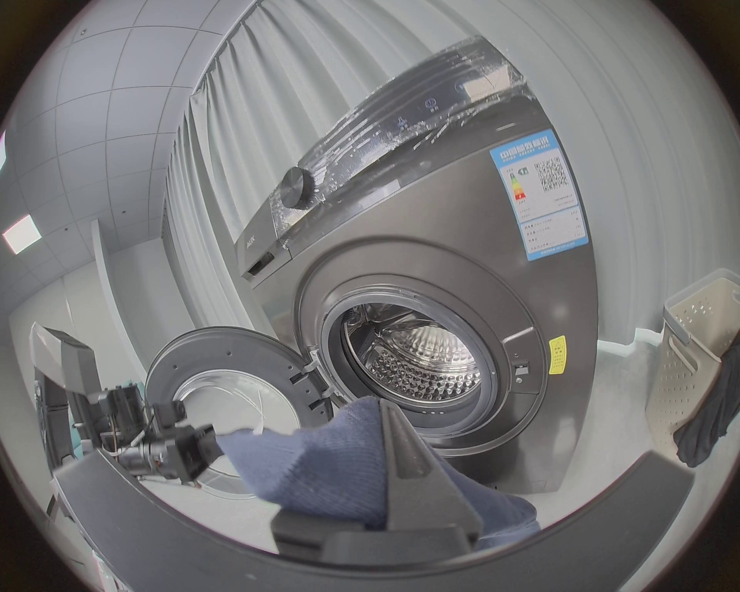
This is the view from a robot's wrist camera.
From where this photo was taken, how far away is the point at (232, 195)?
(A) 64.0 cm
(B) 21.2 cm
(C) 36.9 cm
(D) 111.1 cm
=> D
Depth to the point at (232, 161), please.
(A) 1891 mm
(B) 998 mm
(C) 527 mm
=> B
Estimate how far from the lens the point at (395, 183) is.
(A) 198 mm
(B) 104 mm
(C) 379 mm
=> A
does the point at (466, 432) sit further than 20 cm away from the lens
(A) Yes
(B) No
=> A
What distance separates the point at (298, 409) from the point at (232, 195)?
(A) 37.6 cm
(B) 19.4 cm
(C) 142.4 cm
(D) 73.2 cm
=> C
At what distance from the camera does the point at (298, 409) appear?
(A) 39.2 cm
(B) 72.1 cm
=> A
